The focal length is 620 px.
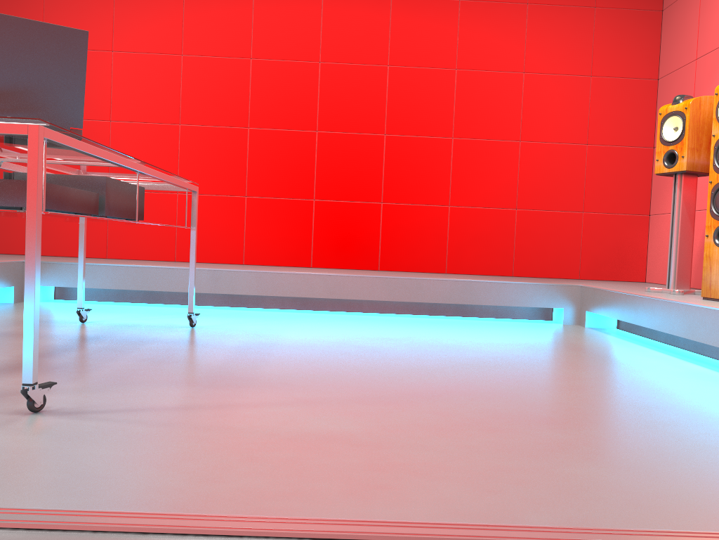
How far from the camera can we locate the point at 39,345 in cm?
235

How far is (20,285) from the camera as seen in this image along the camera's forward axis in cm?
374

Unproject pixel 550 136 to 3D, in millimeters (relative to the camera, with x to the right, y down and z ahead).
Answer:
(1413, -983, 4598)

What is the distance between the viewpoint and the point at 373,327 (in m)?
3.32

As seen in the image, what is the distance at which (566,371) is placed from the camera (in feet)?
7.57

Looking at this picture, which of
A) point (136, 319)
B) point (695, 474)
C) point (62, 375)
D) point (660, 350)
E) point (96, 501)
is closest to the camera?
point (96, 501)

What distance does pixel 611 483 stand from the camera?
1.19m

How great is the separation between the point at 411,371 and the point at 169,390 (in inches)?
32.8

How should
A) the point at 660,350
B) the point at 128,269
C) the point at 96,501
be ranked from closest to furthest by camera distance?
1. the point at 96,501
2. the point at 660,350
3. the point at 128,269

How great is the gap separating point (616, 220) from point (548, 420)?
3.42 meters

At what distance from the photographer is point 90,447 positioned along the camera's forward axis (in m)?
1.26

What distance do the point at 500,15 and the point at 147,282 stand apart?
3.11 metres

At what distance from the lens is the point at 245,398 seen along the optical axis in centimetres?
171

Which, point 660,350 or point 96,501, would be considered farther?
point 660,350

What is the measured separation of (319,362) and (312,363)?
4 centimetres

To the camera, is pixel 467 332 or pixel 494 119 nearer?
pixel 467 332

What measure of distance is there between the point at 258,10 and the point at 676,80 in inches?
118

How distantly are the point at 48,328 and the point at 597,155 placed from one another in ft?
12.5

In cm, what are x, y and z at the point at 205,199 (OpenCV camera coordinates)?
(-113, -52, 456)

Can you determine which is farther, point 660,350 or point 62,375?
point 660,350

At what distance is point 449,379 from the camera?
2.08 metres

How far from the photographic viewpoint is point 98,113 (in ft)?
14.8

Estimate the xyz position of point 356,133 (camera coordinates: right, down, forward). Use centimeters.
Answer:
(-2, -100, 457)
